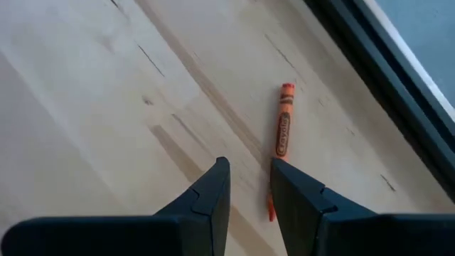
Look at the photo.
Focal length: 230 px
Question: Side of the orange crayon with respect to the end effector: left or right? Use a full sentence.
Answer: To reach the orange crayon, the hand has to go right.

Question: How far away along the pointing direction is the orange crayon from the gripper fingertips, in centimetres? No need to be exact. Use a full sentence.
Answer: Along the tool axis, the orange crayon sits beyond the tool tip by 6 cm.

